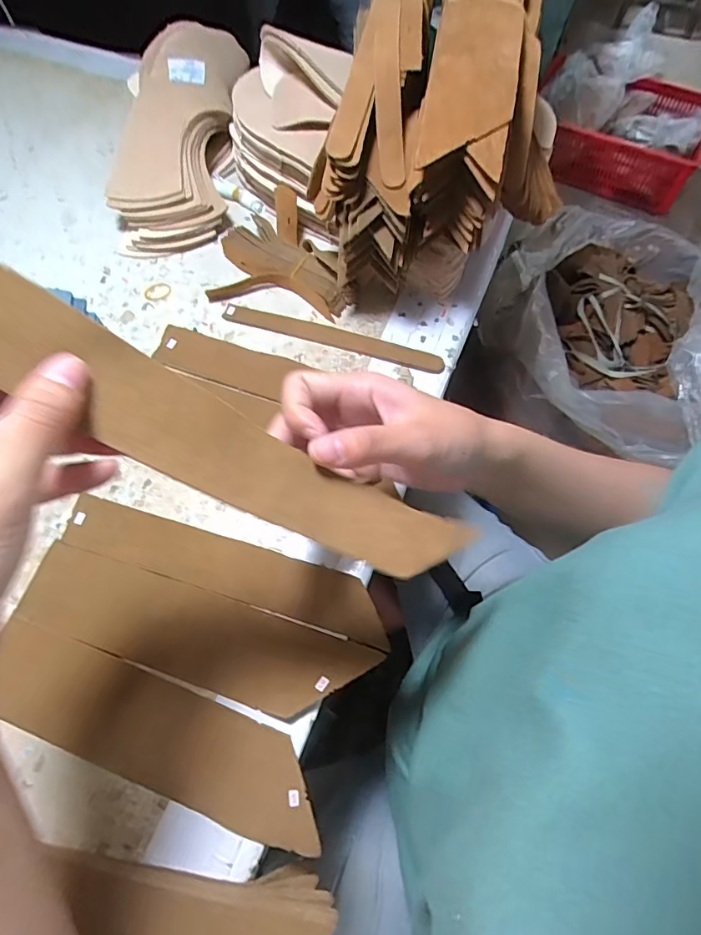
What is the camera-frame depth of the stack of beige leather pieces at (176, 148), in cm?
49.1
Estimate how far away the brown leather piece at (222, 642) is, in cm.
32.0
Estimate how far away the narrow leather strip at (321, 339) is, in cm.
42.2
